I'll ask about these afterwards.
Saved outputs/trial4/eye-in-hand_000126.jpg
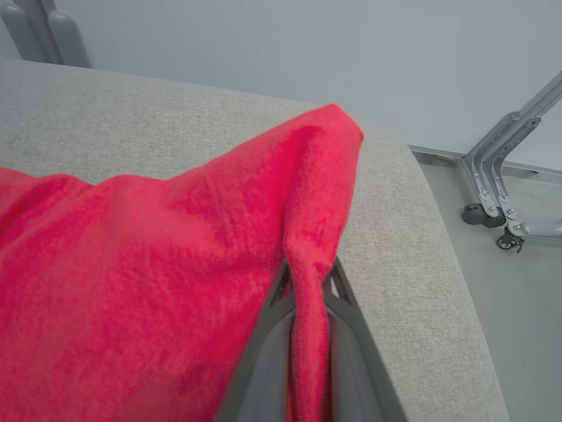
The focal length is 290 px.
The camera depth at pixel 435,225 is 24.0 cm.
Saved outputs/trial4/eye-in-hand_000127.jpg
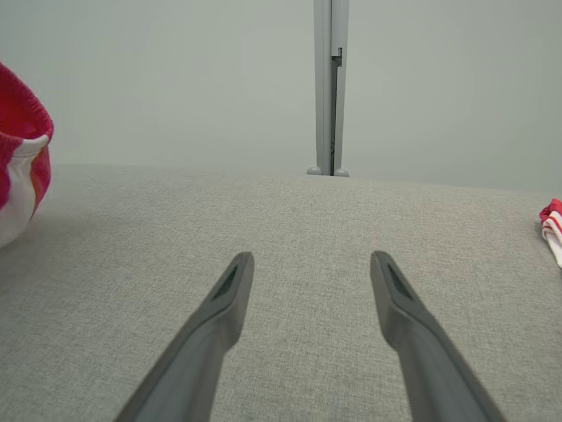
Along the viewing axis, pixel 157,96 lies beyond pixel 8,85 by 55.4 cm.
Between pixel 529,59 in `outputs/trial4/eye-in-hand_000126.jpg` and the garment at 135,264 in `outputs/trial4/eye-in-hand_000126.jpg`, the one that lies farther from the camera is pixel 529,59 in `outputs/trial4/eye-in-hand_000126.jpg`.
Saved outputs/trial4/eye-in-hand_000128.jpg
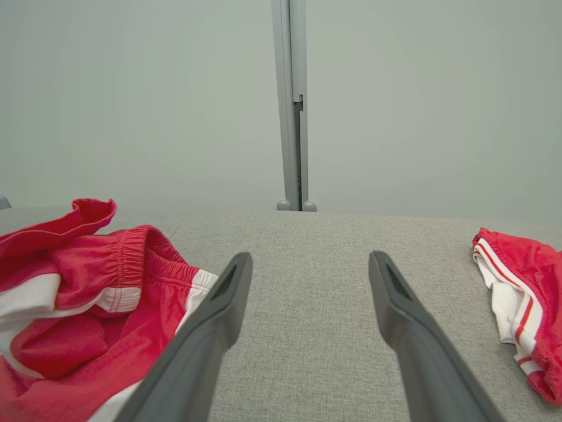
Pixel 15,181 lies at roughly 94.2 cm from the camera.
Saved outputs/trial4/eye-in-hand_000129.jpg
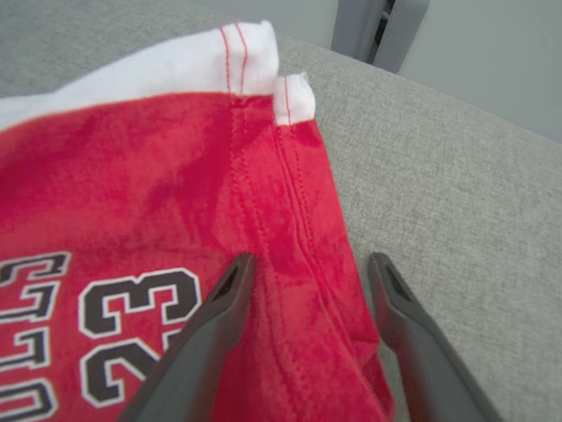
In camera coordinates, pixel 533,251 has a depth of 11.1 cm.
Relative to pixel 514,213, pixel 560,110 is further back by 24.0 cm.
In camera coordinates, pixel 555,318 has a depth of 10.0 cm.
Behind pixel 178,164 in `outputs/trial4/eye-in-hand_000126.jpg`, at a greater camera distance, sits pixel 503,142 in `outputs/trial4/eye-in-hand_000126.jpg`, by 48.2 cm.
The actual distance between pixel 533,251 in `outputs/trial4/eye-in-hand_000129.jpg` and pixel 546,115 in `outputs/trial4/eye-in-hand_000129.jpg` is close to 40.6 cm.
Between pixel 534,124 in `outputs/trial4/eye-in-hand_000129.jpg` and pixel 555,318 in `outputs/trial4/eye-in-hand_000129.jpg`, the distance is 43.3 cm.
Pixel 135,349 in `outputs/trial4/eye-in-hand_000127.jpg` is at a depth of 18.6 cm.
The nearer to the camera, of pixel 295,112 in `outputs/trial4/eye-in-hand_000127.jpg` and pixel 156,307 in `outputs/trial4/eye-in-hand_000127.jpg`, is pixel 156,307 in `outputs/trial4/eye-in-hand_000127.jpg`.
